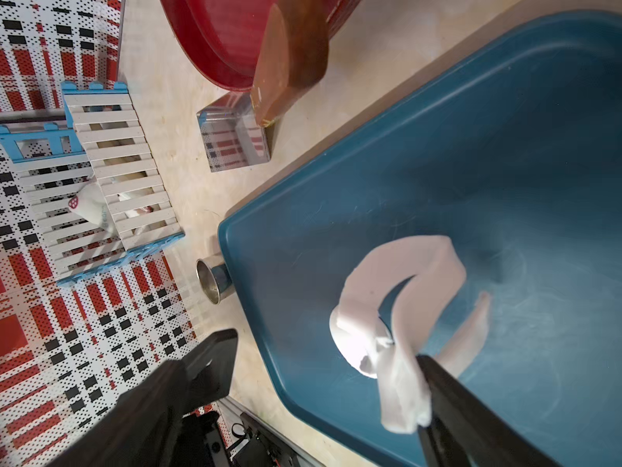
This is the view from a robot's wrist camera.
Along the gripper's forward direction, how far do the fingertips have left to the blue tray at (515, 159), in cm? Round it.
Around 6cm to go.
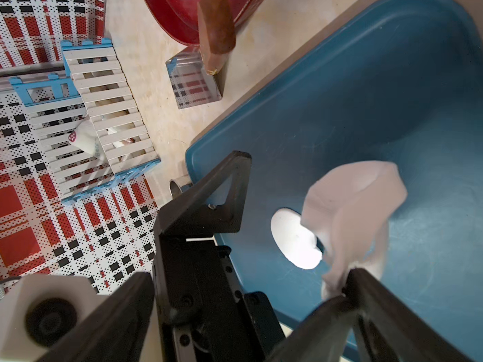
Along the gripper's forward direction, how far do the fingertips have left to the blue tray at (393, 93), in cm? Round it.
Around 8cm to go.
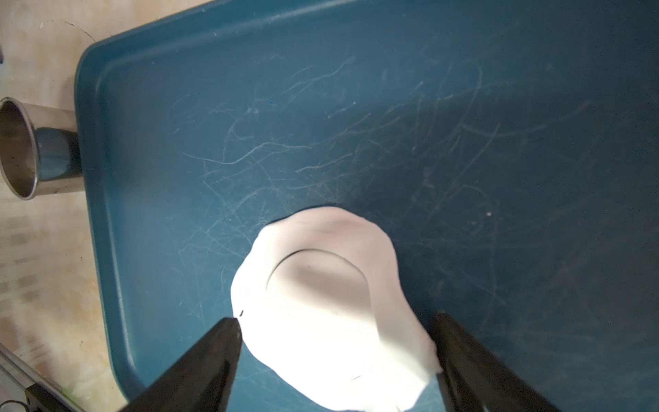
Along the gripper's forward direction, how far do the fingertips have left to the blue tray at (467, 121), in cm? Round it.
Around 3cm to go.
